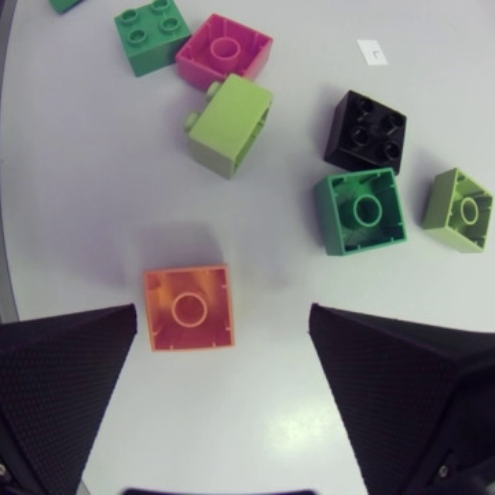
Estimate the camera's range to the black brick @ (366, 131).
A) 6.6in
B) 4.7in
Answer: B
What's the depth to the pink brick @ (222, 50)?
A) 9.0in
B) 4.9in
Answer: B
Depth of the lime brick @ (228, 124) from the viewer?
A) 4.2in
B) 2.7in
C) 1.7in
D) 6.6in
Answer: A
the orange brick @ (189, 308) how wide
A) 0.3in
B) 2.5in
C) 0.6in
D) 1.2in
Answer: D
